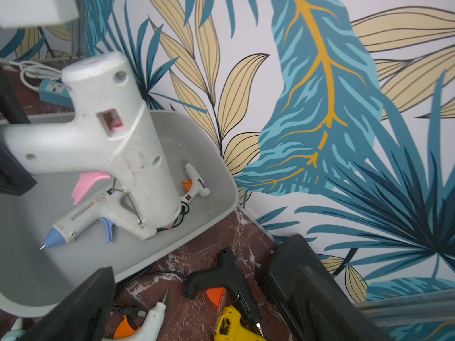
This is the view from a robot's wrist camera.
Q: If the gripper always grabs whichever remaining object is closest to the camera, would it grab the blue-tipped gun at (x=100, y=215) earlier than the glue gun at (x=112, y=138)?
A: no
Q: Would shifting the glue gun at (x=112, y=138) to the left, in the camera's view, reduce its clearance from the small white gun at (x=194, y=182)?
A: no
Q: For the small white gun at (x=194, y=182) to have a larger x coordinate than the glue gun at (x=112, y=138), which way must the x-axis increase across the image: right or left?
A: right
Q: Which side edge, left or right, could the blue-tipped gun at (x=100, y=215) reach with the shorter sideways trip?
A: left
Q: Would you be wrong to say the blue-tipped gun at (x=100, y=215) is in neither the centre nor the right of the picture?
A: no
